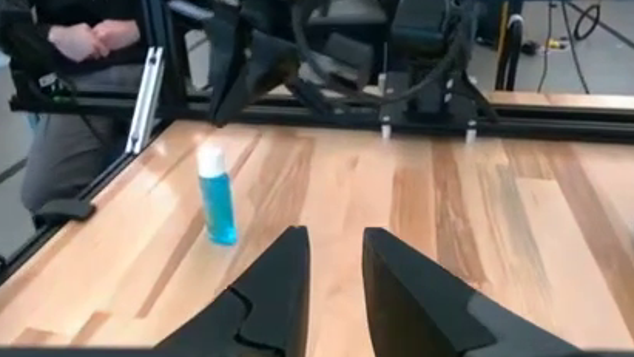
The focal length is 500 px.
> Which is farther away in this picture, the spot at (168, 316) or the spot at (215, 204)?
The spot at (215, 204).
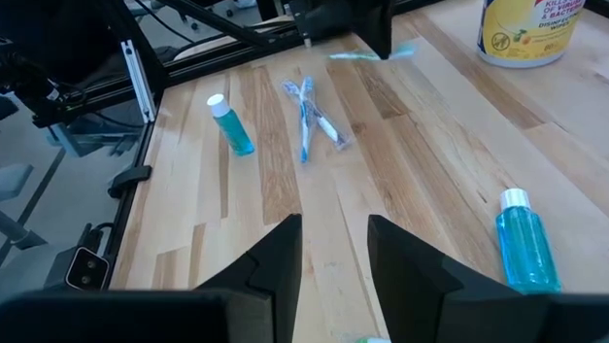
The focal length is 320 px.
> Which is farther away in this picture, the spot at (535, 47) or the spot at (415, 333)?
The spot at (535, 47).
